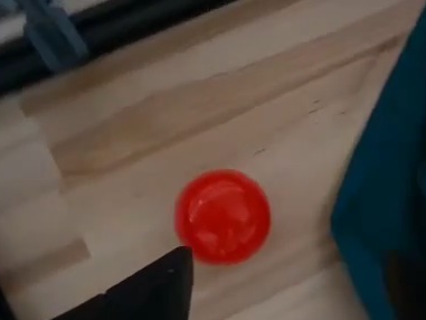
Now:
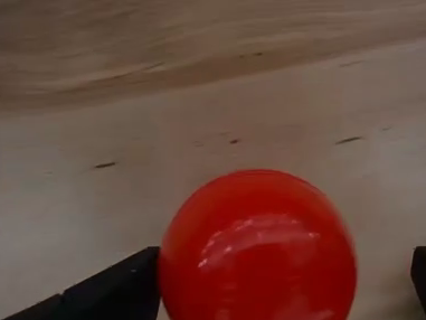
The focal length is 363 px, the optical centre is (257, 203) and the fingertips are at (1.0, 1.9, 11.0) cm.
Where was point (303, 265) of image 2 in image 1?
[236, 205]
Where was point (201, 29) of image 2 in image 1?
[177, 118]
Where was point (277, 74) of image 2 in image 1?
[216, 128]
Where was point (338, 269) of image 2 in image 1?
[255, 203]
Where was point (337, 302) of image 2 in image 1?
[258, 221]
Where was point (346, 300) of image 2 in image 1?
[263, 219]
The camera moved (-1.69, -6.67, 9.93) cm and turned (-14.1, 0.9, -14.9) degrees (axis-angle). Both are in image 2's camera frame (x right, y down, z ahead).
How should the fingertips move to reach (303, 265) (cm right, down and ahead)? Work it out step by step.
Match in image 1: (236, 205)
Lens distortion: small
Corrected for the turn = (236, 205) rotated by (14.1, -0.9, 14.9) degrees = (242, 108)
Parallax in y = 108 - 265 = -157 px
Pixels from centre = 108 - 203 = -95 px
Depth = (focal length · move down - pixels from centre · move ahead) / parallax = (363 · (-6.67) - (-95) · 9.93) / (-157) = (-2421.21 - (-943.35)) / (-157) = -1477.86 / (-157) = 9.4 cm
Right of the camera = (x - centre x) · depth / focal length = (303 - 257) · 9.4 / 363 = 1.2 cm
Down from the camera = (y - centre y) · depth / focal length = (265 - 203) · 9.4 / 363 = 1.6 cm
Offset = (right, down, depth) - fingertips = (1.2, 1.6, 9.4) - (1.0, 1.9, 11.0) = (0.2, -0.3, -1.6) cm
Is that point where the fingertips would close? yes
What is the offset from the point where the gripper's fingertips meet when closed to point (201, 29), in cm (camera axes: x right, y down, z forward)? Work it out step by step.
Match in image 1: (177, 118)
Lens distortion: small
Corrected for the turn = (177, 118) rotated by (14.1, -0.9, 14.9) degrees = (202, -5)
Parallax in y = -5 - 29 = -34 px
Pixels from centre = -5 - 203 = -208 px
Depth = (focal length · move down - pixels from centre · move ahead) / parallax = (363 · (-6.67) - (-208) · 9.93) / (-34) = (-2421.21 - (-2065.44)) / (-34) = -355.77 / (-34) = 10.5 cm
Right of the camera = (x - centre x) · depth / focal length = (201 - 257) · 10.5 / 363 = -1.6 cm
Down from the camera = (y - centre y) · depth / focal length = (29 - 203) · 10.5 / 363 = -5.0 cm
Offset = (right, down, depth) - fingertips = (-1.6, -5.0, 10.5) - (1.0, 1.9, 11.0) = (-2.6, -6.9, -0.5) cm
Is that point where the fingertips would close? no
